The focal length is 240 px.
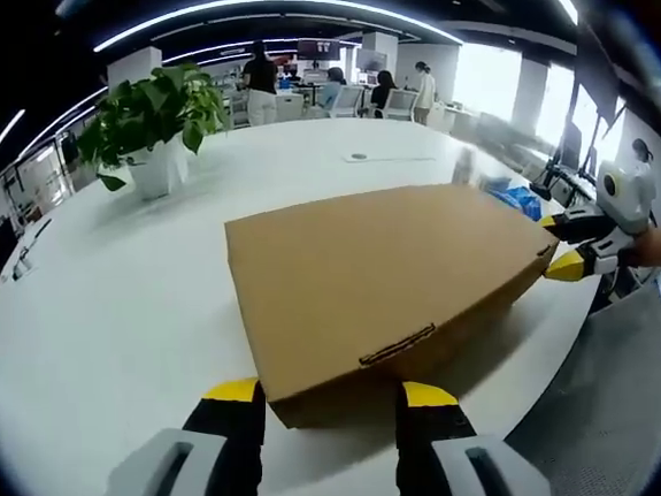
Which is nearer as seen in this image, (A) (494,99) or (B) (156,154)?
(B) (156,154)

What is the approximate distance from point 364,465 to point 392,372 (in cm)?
10.7

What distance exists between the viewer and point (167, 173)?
0.421 meters

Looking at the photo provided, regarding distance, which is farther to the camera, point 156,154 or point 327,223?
point 156,154

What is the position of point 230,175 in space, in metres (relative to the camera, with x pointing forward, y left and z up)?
(0.502, 0.226, 0.168)

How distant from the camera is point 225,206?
393 millimetres

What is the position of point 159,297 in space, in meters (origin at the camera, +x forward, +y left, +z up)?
(0.237, 0.209, -0.055)

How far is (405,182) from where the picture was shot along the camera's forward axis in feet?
1.595

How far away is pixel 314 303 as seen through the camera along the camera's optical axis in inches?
4.26

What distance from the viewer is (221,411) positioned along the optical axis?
0.228ft

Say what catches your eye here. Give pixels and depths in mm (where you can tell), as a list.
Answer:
- white table (102, 315)
- brown cardboard shoe box (378, 269): 125 mm
- potted plant (148, 120): 299 mm

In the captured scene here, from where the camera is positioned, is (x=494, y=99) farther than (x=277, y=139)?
Yes

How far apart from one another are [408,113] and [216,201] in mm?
3168

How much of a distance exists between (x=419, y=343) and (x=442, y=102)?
15.801ft

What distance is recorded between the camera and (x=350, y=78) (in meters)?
3.066

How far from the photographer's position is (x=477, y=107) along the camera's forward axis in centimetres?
358.1

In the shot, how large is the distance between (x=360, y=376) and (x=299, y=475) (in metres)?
0.122

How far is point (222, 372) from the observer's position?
17.9 cm
